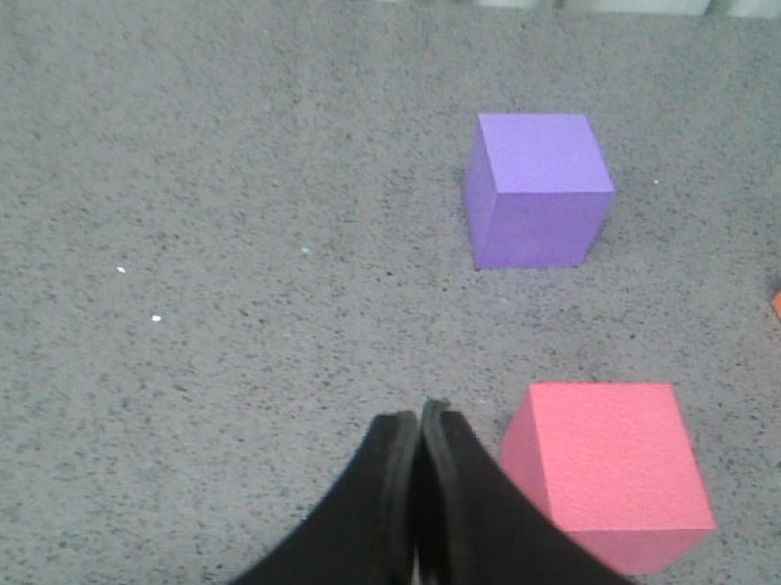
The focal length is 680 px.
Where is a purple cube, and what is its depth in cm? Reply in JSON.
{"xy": [538, 191], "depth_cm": 34.0}
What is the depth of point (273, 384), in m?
0.33
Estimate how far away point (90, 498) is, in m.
0.29
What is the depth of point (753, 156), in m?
0.47
